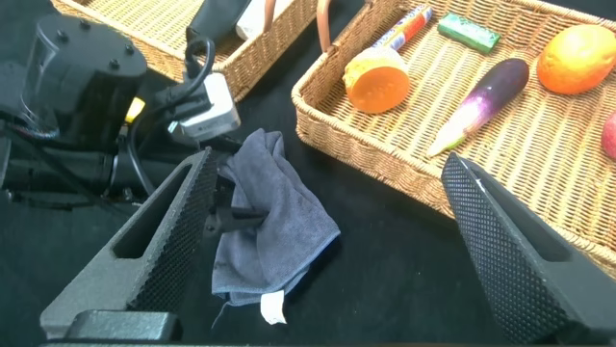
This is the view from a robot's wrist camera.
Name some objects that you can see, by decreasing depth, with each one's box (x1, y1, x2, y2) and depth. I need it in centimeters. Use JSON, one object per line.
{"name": "wicker basket", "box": [52, 0, 317, 101], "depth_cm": 51.8}
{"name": "white bottle", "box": [236, 0, 293, 40], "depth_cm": 46.0}
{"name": "green box", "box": [438, 13, 500, 54], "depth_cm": 44.4}
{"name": "wicker basket", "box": [292, 0, 616, 278], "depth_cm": 36.9}
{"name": "purple eggplant", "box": [426, 59, 529, 157], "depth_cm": 36.6}
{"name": "orange fruit", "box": [537, 25, 616, 94], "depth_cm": 35.7}
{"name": "red apple", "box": [602, 112, 616, 160], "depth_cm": 34.2}

